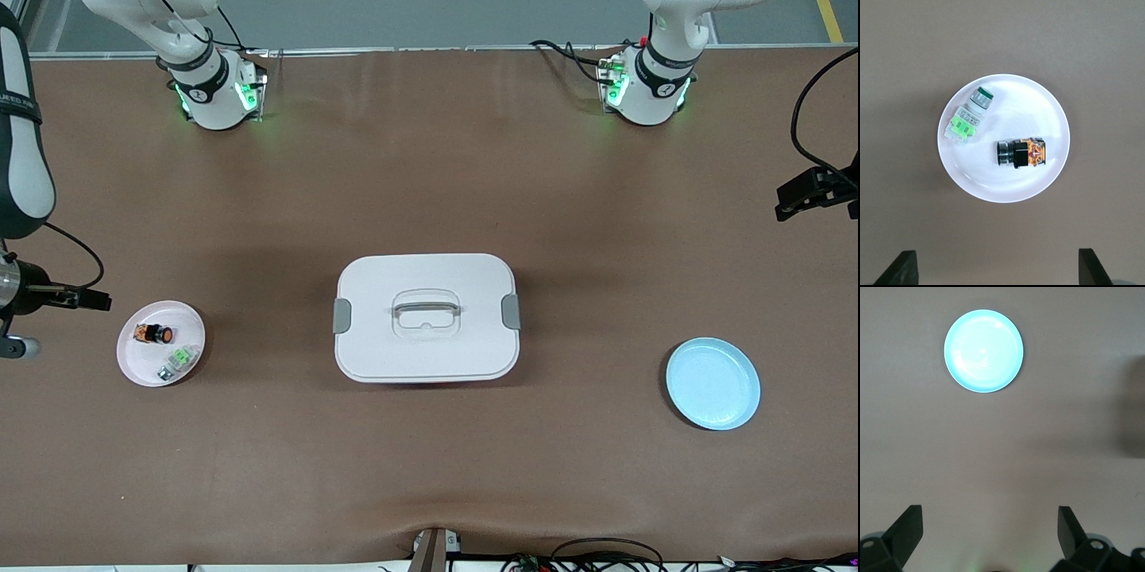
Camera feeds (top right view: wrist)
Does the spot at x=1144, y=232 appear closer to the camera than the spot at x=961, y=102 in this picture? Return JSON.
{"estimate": false}
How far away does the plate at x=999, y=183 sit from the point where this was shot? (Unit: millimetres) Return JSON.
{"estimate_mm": 416}
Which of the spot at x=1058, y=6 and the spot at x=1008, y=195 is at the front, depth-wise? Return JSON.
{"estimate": "spot at x=1058, y=6"}
